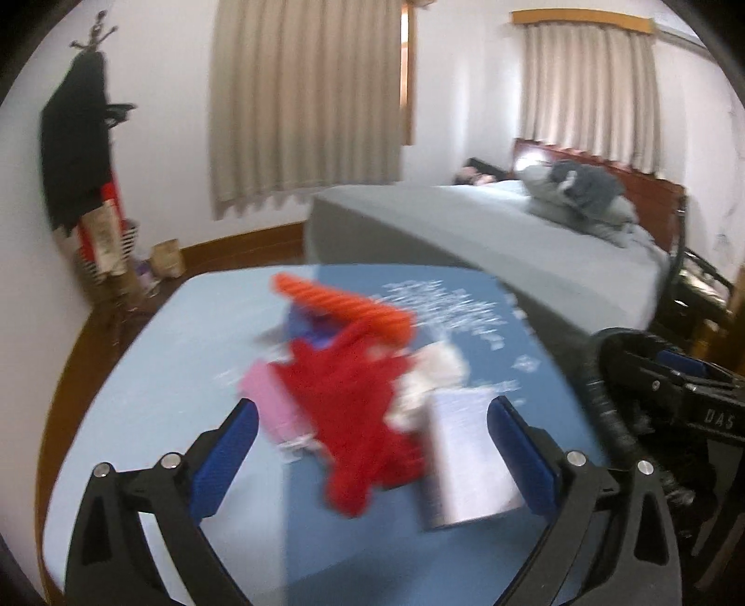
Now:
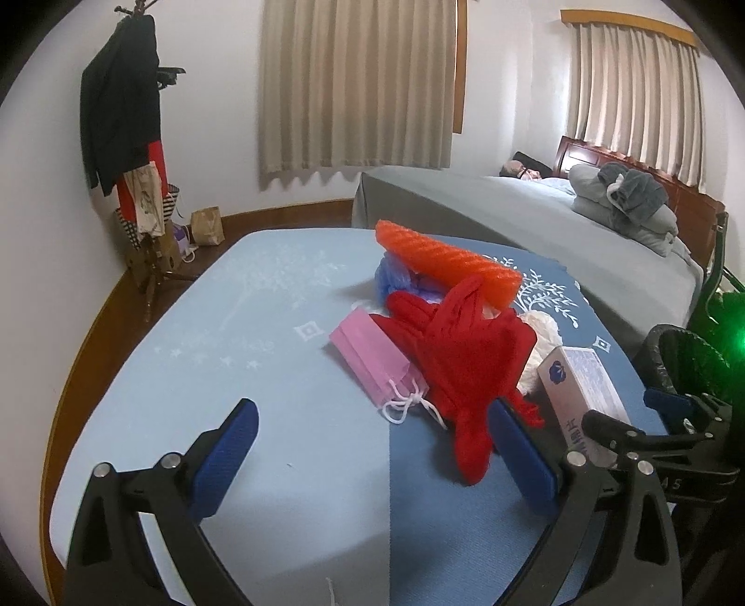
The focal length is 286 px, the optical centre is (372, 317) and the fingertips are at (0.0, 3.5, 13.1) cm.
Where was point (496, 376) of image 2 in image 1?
[358, 424]
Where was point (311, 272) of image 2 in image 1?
[236, 317]
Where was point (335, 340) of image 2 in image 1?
[244, 387]
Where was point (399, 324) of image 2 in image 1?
[294, 371]
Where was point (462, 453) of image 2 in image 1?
[336, 491]
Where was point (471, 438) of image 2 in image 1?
[344, 477]
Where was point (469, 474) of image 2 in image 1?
[344, 509]
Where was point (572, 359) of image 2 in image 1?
[447, 405]
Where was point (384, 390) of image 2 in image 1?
[278, 433]
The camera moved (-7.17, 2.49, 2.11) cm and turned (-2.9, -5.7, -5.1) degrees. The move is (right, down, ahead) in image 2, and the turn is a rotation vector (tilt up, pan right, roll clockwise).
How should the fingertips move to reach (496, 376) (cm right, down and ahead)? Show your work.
In image 1: (358, 424)
Lens distortion: too large to triangulate
Depth by eye: about 16.2 cm
Right of the camera: about 7.6 cm
Down from the camera: about 3.6 cm
Offset = (right, down, depth) - fingertips = (7.6, 3.6, 16.2) - (0.0, 3.5, 13.1) = (7.6, 0.1, 3.1) cm
Would closing now pinch that exact spot? no
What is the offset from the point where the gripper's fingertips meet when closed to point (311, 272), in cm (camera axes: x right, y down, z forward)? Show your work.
In image 1: (236, 317)
Lens distortion: too large to triangulate
Depth by eye: about 36.9 cm
Right of the camera: about -8.2 cm
Down from the camera: about -6.0 cm
Offset = (right, down, depth) - fingertips = (-8.2, -6.0, 36.9) - (0.0, 3.5, 13.1) = (-8.2, -9.5, 23.8) cm
Would closing now pinch that exact spot? no
